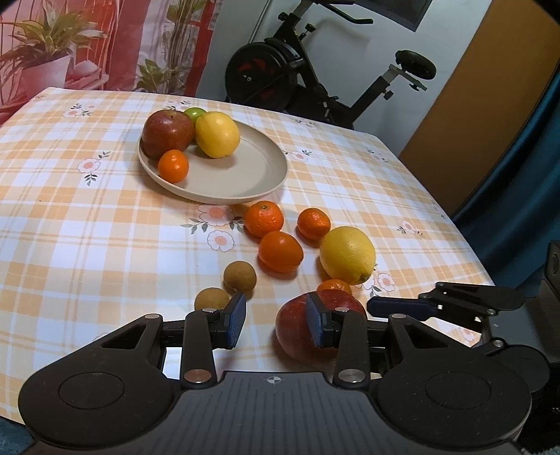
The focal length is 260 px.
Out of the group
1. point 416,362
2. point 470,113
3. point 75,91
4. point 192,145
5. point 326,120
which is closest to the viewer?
point 416,362

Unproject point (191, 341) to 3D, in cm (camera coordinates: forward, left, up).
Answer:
(7.9, 2.7, -3.4)

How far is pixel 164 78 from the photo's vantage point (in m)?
0.758

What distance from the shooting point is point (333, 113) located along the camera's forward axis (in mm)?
1164

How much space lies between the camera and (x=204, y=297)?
0.604ft

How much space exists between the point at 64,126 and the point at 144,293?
0.325 meters

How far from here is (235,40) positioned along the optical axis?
1275 mm

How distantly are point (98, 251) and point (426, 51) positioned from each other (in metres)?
1.595

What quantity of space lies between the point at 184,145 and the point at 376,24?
1456mm

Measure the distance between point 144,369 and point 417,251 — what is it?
1.302ft

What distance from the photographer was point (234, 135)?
0.309m

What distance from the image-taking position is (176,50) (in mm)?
710

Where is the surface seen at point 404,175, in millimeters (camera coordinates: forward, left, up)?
(549, -306, 144)

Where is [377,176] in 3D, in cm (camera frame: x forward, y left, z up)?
(48.3, -20.5, 12.1)

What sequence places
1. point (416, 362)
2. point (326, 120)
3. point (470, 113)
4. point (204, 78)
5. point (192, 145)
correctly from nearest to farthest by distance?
1. point (416, 362)
2. point (192, 145)
3. point (470, 113)
4. point (326, 120)
5. point (204, 78)

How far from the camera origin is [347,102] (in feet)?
4.436

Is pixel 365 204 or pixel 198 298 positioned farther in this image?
pixel 365 204

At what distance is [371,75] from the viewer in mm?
1199

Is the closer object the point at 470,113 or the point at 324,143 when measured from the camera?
the point at 324,143

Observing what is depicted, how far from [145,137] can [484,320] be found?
373 millimetres

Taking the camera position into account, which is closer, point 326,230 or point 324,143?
point 326,230

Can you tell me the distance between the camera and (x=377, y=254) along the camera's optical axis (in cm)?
32.3

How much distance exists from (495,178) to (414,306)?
866 millimetres
